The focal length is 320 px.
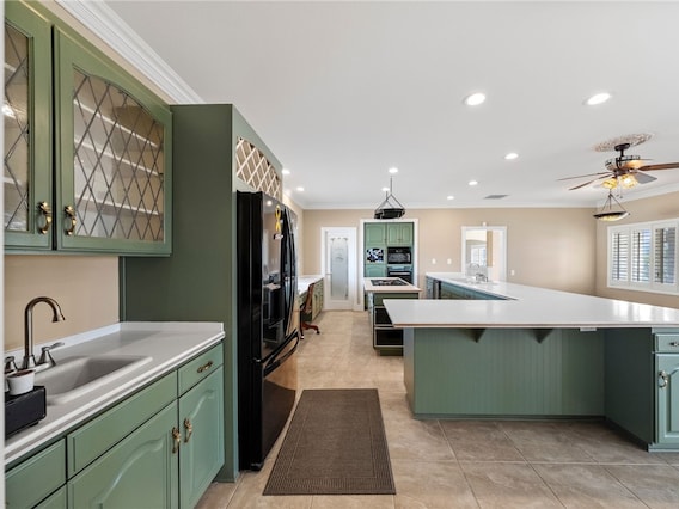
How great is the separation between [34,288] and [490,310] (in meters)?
2.80

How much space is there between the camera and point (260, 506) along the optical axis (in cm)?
171

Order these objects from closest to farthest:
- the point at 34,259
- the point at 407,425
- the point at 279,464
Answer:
the point at 34,259 → the point at 279,464 → the point at 407,425

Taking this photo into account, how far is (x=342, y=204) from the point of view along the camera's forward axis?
7530 mm

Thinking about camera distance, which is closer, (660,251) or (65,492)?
(65,492)

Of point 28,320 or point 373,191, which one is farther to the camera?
point 373,191

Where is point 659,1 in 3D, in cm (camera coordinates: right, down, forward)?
(158, -125, 149)

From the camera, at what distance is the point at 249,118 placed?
112 inches

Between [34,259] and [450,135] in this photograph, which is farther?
[450,135]

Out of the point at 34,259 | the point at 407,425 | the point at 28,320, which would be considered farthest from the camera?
the point at 407,425

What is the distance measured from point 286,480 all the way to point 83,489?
1.19m

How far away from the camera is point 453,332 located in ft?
8.31

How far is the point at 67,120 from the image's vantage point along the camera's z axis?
1.22 metres

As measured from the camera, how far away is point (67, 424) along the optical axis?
0.93m

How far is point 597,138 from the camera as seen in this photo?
3188 mm

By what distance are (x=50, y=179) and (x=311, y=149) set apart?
111 inches

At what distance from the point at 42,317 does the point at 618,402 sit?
3.63 metres

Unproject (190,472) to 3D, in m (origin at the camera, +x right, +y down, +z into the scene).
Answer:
(-0.70, 1.03, 1.52)

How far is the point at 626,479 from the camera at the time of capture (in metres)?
1.82

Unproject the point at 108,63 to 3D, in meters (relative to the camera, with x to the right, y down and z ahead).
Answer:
(-1.02, -0.84, 1.44)

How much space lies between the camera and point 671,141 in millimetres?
3284

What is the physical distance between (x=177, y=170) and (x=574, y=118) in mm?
3286

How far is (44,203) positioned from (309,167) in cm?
354
